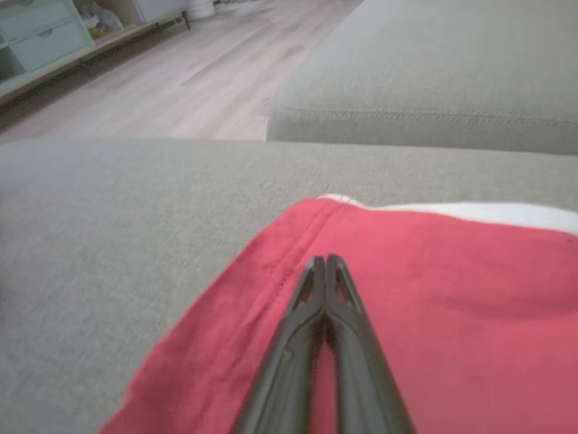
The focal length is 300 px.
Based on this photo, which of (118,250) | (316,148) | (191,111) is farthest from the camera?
(191,111)

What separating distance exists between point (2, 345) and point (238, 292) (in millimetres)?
131

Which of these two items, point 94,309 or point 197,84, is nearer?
point 94,309

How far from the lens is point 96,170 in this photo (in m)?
0.296

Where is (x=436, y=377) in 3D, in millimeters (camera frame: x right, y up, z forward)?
(51, -56, 94)

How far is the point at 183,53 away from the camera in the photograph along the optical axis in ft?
6.921

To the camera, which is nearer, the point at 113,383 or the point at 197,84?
the point at 113,383

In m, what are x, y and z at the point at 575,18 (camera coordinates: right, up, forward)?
(0.472, 0.331, 0.445)

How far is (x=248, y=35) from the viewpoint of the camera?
7.175 feet

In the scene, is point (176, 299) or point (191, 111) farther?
point (191, 111)

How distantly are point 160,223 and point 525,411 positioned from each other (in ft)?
0.691

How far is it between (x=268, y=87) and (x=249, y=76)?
0.684ft

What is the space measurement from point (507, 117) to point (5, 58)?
2.267m

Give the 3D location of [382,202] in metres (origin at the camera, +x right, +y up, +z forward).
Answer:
(0.059, 0.009, 0.184)

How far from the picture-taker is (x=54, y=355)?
14.4 centimetres

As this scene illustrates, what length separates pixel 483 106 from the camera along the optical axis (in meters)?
0.328

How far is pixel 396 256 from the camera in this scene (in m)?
0.130

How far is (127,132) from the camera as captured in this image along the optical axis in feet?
4.355

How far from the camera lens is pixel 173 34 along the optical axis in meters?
2.609

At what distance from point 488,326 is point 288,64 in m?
1.709

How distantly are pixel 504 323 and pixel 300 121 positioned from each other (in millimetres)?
368

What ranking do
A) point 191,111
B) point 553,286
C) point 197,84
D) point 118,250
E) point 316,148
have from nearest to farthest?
point 553,286
point 118,250
point 316,148
point 191,111
point 197,84

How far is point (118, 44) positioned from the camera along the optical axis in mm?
2531
